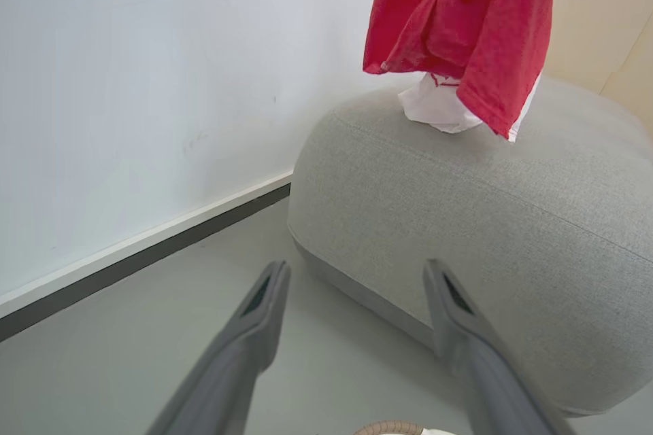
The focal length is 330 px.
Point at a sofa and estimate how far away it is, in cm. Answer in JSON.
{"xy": [490, 223], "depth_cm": 38.5}
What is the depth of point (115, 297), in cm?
52.7
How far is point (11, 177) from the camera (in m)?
0.368
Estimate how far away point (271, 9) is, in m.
0.557
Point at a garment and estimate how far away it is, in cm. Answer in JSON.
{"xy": [462, 39], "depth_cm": 35.7}
